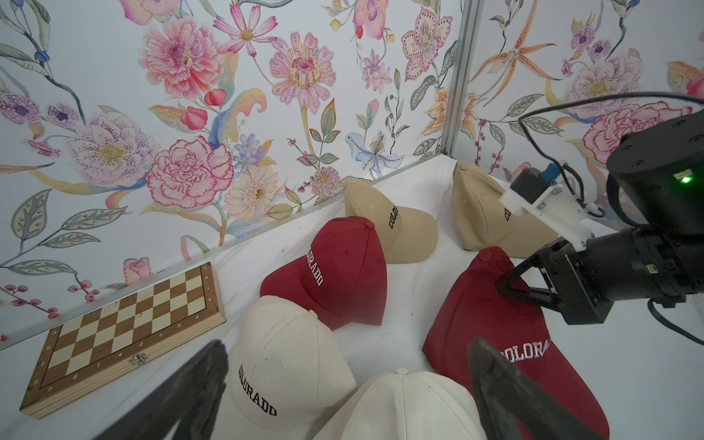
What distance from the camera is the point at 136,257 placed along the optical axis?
0.49 meters

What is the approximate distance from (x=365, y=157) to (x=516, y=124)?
0.42 metres

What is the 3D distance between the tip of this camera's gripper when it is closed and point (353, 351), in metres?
0.31

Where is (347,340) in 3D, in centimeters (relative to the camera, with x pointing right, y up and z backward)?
(-0.1, -18.2, -38.0)

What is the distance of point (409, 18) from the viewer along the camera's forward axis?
60.0 cm

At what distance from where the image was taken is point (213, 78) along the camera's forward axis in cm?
43.6

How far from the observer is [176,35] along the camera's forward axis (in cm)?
38.5

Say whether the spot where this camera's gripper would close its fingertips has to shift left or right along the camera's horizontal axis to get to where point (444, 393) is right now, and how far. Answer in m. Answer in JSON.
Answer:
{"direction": "right", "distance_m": 0.093}

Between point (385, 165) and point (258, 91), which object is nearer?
point (258, 91)

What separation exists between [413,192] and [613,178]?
1.503 feet

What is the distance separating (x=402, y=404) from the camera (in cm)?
22.2

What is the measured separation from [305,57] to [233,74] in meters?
0.15

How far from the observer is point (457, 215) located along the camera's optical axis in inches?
20.31

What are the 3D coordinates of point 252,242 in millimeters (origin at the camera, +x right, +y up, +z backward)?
(-215, -59, -553)

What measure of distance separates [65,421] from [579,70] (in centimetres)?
105.7

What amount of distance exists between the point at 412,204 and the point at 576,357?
0.39 metres

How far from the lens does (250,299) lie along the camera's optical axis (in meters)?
0.44

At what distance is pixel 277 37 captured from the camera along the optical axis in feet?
1.53

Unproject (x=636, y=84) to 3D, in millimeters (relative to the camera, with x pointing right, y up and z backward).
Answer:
(563, 238, -481)

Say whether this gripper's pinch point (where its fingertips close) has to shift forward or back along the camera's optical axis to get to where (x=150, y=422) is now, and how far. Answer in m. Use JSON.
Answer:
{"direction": "back", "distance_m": 0.034}

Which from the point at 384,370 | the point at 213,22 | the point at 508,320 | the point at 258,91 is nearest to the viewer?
the point at 508,320

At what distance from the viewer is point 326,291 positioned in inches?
15.07

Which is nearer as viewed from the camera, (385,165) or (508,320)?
(508,320)

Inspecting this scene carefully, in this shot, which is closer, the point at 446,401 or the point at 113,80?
the point at 446,401

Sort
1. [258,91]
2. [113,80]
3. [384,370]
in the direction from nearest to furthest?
[384,370] < [113,80] < [258,91]

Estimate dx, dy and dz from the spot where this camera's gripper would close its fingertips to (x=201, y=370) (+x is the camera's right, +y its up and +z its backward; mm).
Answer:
(-48, 3, 15)
